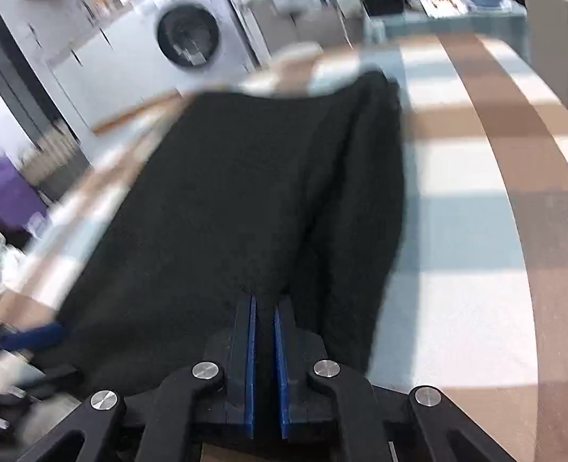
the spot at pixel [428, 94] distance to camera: 31 centimeters
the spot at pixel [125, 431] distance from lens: 6 centimeters
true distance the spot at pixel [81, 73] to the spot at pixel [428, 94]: 358 centimeters
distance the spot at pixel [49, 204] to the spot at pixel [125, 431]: 209 centimeters
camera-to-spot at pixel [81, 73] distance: 266 centimeters
